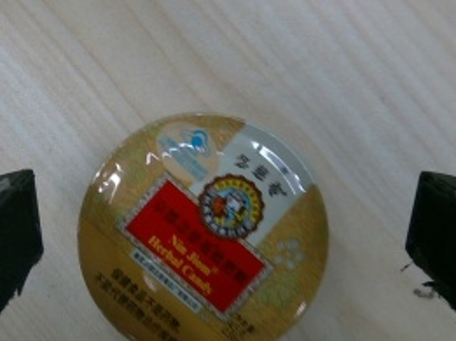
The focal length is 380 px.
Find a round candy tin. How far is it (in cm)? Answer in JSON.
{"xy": [201, 235], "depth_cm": 10.0}
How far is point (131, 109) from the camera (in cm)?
12.5
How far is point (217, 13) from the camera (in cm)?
12.5
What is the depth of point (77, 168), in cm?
12.4
